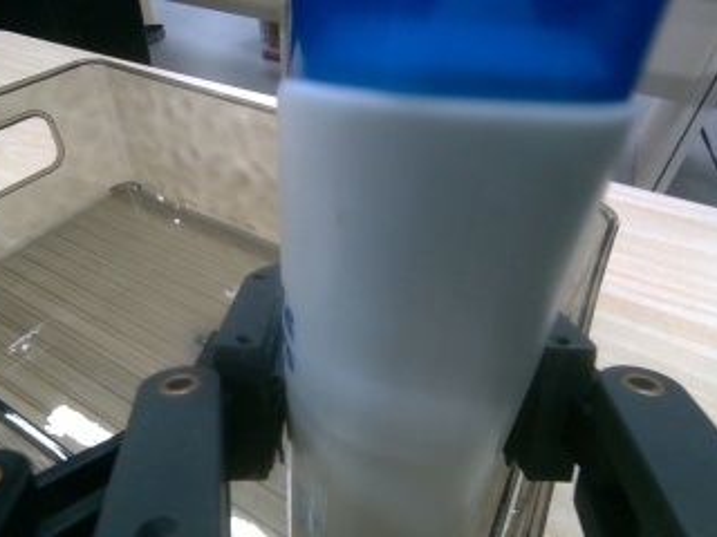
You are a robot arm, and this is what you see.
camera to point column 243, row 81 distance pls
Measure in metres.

Approximately 1.990 m.

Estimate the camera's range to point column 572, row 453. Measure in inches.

Approximately 3.0 in.

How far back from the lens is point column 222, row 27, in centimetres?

Approximately 245.6 cm.

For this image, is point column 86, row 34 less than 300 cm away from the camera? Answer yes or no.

Yes.

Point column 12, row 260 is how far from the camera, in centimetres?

Approximately 23.8 cm.

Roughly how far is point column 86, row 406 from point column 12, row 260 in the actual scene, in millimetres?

Approximately 105 mm.

